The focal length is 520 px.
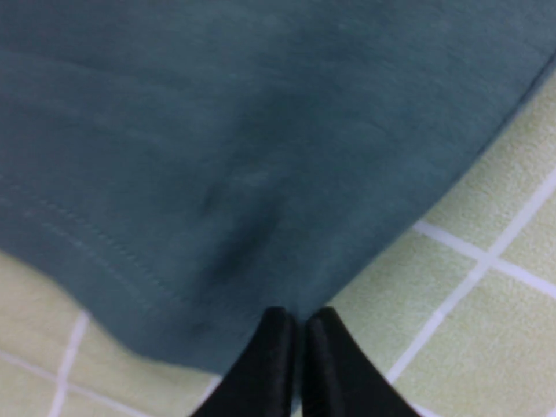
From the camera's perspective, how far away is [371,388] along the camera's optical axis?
81 mm

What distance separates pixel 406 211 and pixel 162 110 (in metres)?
0.056

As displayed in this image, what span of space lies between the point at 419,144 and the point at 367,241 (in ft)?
0.078

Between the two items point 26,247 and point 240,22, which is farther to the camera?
point 26,247

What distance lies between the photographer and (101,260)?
13.0cm

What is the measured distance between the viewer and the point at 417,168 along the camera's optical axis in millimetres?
106

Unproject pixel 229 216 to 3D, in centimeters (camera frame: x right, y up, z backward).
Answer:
(-1.1, -0.2, -11.9)

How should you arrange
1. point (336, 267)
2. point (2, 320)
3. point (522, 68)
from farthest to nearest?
point (2, 320) → point (336, 267) → point (522, 68)

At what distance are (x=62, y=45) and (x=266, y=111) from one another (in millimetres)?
43

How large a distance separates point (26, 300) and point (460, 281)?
0.361 ft

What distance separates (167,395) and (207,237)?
55 millimetres

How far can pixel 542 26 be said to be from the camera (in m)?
0.091

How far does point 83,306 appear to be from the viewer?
13.6 centimetres

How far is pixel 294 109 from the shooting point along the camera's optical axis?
107 millimetres

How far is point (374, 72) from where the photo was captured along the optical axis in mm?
101

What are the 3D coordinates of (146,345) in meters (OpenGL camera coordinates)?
(-0.034, -0.036, -0.136)

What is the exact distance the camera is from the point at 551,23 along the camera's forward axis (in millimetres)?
90

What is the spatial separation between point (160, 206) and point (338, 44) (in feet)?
0.177

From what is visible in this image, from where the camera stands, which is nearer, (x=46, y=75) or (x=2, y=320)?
(x=46, y=75)

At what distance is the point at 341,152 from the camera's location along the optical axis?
10.8 centimetres

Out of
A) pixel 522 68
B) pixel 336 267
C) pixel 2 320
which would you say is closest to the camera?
pixel 522 68

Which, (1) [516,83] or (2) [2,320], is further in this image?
(2) [2,320]

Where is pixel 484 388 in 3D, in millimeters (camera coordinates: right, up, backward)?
(51, -44, -128)
